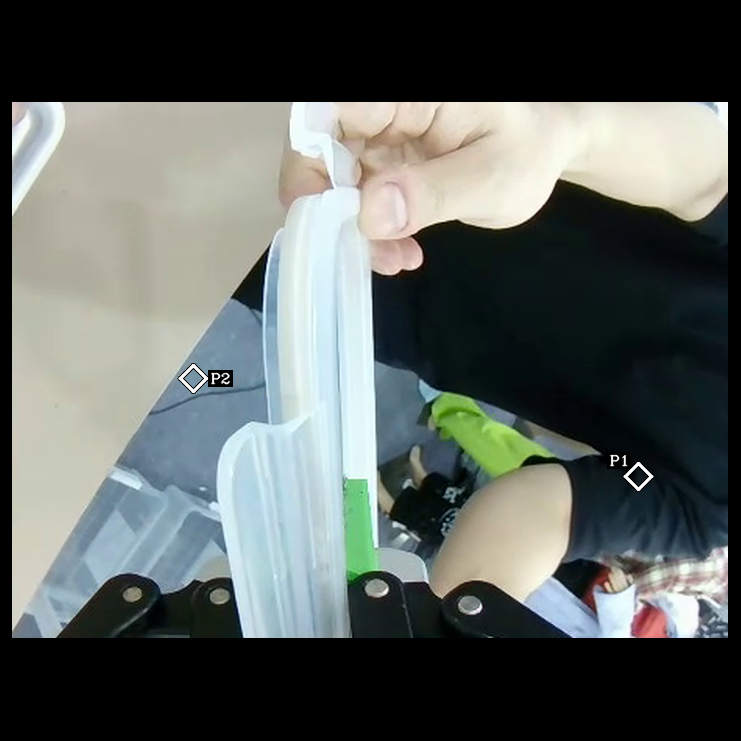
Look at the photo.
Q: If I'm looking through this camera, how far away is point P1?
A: Roughly 48.1 centimetres.
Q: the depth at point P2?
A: It's roughly 168.4 centimetres from the lens.
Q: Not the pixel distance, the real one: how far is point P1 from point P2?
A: It comes to 143.9 centimetres.
